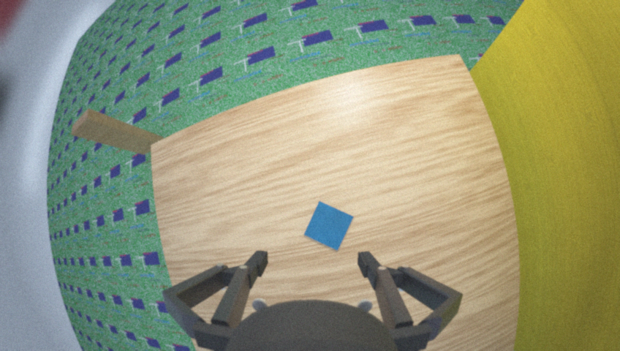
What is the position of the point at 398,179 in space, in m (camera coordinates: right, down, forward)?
(0.161, 0.007, 0.388)

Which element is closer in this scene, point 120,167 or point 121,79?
point 120,167

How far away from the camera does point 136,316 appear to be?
4.101ft

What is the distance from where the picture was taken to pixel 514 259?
1.050ft

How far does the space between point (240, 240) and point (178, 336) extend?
1.551 meters

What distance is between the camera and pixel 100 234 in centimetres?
140.8

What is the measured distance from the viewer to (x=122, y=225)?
1352 millimetres

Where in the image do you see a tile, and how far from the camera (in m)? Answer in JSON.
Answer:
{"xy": [328, 225], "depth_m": 0.395}

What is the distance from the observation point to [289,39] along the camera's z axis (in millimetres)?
1275

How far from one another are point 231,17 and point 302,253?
5.972ft

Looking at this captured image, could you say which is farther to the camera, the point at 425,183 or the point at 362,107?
the point at 362,107

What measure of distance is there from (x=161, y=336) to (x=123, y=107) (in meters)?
2.010

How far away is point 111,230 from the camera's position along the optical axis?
137.7 cm

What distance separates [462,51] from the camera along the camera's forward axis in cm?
107.8

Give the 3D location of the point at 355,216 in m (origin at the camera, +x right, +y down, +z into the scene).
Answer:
(0.082, 0.073, 0.393)

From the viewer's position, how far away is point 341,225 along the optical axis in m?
0.391

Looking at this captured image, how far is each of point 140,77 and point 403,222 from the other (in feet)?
7.564

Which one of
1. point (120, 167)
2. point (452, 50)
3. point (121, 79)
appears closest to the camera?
point (452, 50)
